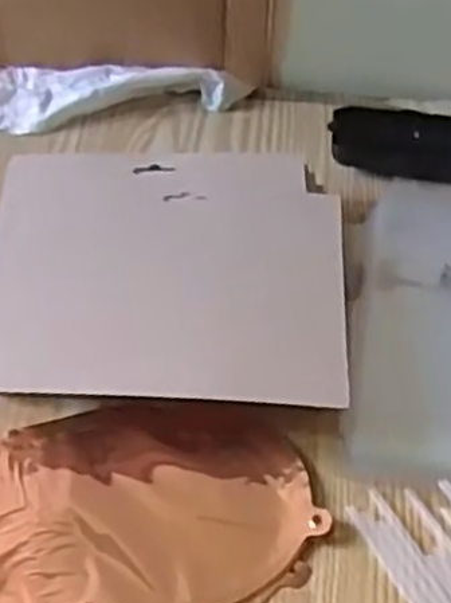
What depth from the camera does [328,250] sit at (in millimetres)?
538

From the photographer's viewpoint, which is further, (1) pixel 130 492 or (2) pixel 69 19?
(2) pixel 69 19

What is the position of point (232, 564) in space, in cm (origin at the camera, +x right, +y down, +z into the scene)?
(0.4, 13.0, 43.5)

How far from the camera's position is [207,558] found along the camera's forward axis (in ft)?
1.433

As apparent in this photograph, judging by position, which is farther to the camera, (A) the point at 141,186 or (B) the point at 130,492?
(A) the point at 141,186

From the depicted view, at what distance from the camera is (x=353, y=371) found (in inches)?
20.35

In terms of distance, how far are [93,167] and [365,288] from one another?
0.642 ft

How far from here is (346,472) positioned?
470mm

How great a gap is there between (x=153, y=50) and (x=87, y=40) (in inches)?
2.12

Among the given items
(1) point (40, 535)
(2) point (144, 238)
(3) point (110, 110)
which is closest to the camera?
(1) point (40, 535)

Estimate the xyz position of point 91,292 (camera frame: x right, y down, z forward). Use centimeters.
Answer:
(-8.0, -0.6, 52.4)

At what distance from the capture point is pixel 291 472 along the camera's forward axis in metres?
0.467

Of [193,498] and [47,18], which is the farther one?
[47,18]

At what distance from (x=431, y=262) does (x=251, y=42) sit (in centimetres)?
23.6

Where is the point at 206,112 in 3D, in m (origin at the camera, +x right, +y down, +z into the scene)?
(-0.015, -0.147, 0.687)

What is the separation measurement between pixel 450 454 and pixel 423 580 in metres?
0.076

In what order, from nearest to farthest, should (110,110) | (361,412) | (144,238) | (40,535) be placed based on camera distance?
1. (40,535)
2. (361,412)
3. (144,238)
4. (110,110)

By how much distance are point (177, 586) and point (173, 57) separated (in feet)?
1.421

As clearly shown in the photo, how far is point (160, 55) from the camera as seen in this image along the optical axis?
2.314ft

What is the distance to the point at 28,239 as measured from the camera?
0.534 meters

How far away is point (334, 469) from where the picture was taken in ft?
1.548

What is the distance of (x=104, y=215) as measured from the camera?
554 millimetres

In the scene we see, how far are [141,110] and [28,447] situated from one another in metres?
0.314
